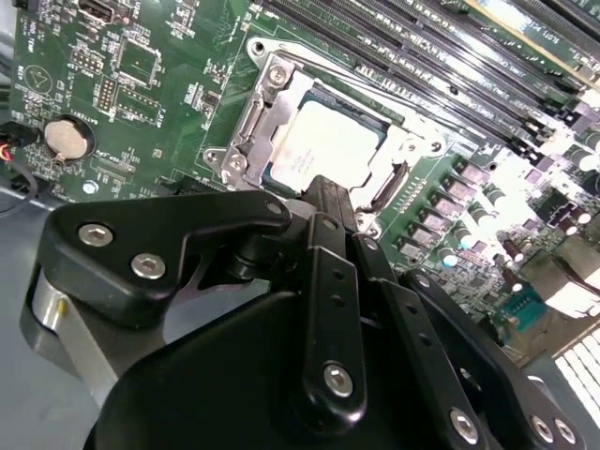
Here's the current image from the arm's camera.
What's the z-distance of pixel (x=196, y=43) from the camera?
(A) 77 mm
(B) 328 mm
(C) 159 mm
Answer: C
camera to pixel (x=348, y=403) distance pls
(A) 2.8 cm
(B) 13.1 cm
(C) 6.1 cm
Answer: C
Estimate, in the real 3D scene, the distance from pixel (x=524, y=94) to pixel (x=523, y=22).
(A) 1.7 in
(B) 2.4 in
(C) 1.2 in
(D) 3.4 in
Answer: C
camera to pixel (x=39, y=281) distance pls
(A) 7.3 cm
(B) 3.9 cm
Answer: A
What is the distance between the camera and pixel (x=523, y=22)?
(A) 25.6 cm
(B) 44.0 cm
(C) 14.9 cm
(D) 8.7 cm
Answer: C
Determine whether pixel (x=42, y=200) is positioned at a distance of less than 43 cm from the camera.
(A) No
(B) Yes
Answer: B
